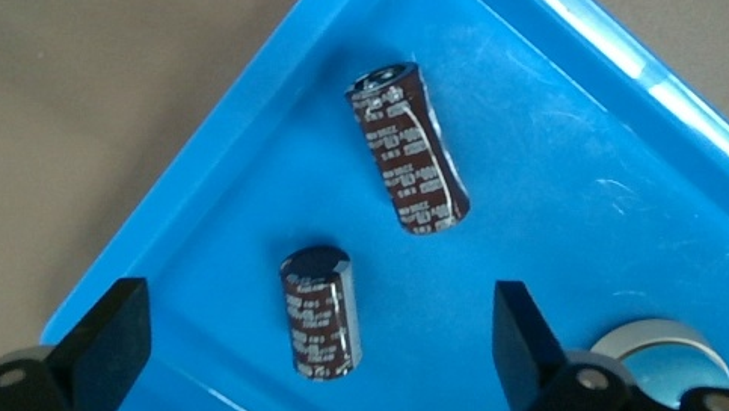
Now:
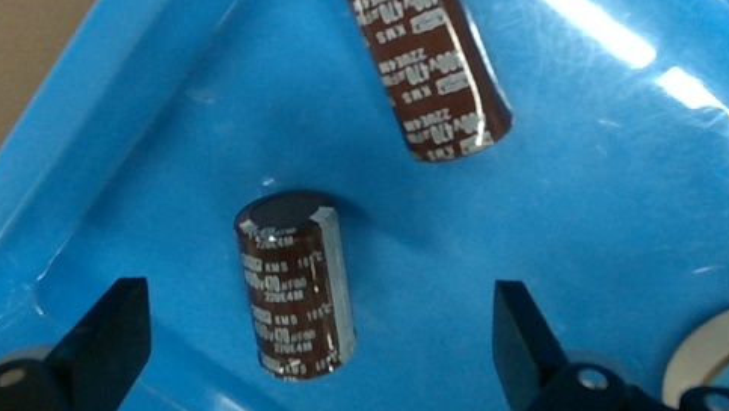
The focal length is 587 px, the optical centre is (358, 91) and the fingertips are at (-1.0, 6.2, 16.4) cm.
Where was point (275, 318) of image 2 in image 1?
[309, 338]
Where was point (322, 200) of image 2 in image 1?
[340, 255]
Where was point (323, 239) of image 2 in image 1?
[342, 284]
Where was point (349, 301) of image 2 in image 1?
[358, 325]
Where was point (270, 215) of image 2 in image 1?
[306, 267]
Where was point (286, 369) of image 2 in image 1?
[314, 373]
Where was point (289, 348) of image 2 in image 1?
[318, 358]
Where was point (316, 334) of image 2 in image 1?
[337, 348]
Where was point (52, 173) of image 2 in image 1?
[158, 238]
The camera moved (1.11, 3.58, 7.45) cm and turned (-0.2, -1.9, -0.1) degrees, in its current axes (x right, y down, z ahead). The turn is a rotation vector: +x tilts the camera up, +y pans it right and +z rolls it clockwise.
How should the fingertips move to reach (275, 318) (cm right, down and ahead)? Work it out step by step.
In image 1: (309, 338)
Lens distortion: small
Without the rotation = (309, 338) rotated by (0.2, 1.9, 0.1) degrees = (328, 335)
Shift in x = 328 − 275 = 53 px
Pixels from centre = 328 − 358 = -30 px
Depth = (focal length × move right − pixels from centre × move ahead) ÷ shift = (587 × 1.11 − (-30) × 7.45) ÷ 53 = (651.57 − (-223.5)) ÷ 53 = 875.07 ÷ 53 = 16.5 cm
Right of the camera = (x − centre x) × depth ÷ focal length = (275 − 358) × 16.5 ÷ 587 = -2.3 cm
Down from the camera = (y − centre y) × depth ÷ focal length = (318 − 91) × 16.5 ÷ 587 = 6.4 cm
Offset = (right, down, depth) − fingertips = (-2.3, 6.4, 16.5) − (-1.0, 6.2, 16.4) = (-1.3, 0.2, 0.1) cm
Between the fingers? yes
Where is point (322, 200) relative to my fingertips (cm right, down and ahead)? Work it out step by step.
In image 1: (340, 255)
Lens distortion: small
Without the rotation = (340, 255) rotated by (0.2, 1.9, 0.1) degrees = (359, 253)
Shift in y = 253 − 200 = 53 px
Pixels from centre = 253 − 91 = 162 px
Depth = (focal length × move down − pixels from centre × move ahead) ÷ shift = (587 × 3.58 − 162 × 7.45) ÷ 53 = (2101.46 − 1206.9) ÷ 53 = 894.56 ÷ 53 = 16.9 cm
Right of the camera = (x − centre x) × depth ÷ focal length = (322 − 358) × 16.9 ÷ 587 = -1.0 cm
Down from the camera = (y − centre y) × depth ÷ focal length = (200 − 91) × 16.9 ÷ 587 = 3.1 cm
Offset = (right, down, depth) − fingertips = (-1.0, 3.1, 16.9) − (-1.0, 6.2, 16.4) = (0.0, -3.1, 0.5) cm
Between the fingers? no
